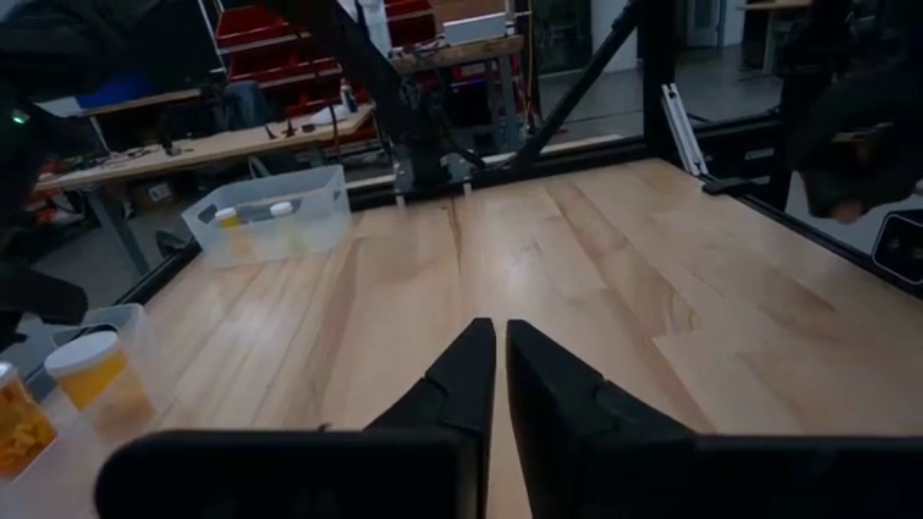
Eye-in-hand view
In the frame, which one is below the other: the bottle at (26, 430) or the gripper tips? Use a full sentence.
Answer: The bottle at (26, 430) appears below the gripper tips in the frame.
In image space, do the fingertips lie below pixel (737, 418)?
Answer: No.
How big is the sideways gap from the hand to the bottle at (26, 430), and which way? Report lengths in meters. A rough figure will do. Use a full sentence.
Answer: The left-right offset of the bottle at (26, 430) with respect to the end effector is 0.33 m left.
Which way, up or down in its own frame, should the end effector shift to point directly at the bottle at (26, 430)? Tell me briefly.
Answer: It's down.
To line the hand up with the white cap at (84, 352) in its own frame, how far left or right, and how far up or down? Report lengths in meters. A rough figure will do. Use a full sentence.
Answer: It's 0.28 m left and 0.11 m down in the gripper's frame.
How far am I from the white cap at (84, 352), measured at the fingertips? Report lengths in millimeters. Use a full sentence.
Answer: The white cap at (84, 352) lies roughly 352 mm from the fingertips.
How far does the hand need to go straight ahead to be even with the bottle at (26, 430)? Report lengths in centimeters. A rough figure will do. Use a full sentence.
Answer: Only counting the approach direction, the bottle at (26, 430) is forward of the fingertip plane by 18 cm.
